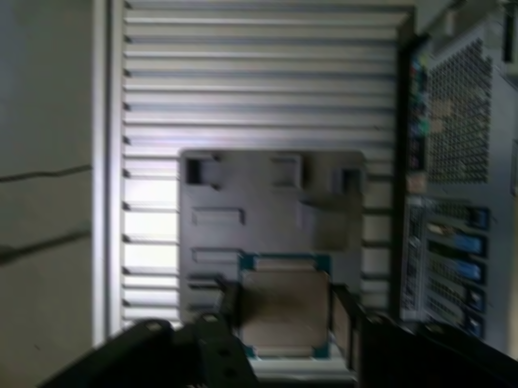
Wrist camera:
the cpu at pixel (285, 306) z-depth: 15.6 cm
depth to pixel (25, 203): 122.1 cm
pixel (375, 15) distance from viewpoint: 37.0 cm
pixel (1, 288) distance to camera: 123.9 cm
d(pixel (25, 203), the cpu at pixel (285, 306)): 140.6 cm
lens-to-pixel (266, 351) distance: 15.7 cm
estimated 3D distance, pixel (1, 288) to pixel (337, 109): 147.2 cm
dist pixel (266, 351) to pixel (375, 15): 38.2 cm
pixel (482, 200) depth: 23.6 cm
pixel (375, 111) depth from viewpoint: 37.5 cm
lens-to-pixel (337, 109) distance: 37.6 cm
